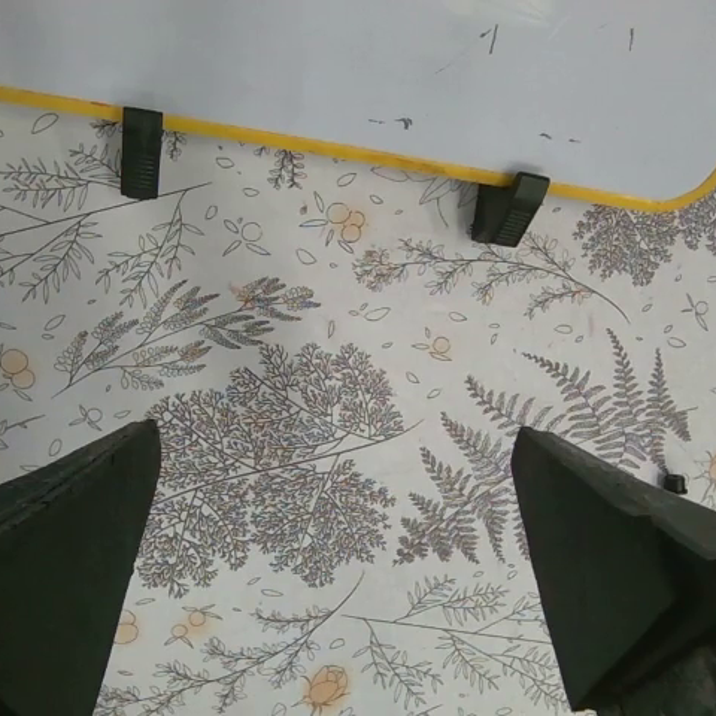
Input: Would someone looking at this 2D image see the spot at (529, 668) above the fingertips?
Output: No.
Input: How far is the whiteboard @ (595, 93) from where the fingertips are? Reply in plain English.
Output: The distance separating the whiteboard @ (595, 93) from the fingertips is 0.161 m.
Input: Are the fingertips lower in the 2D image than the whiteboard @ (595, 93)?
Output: Yes.
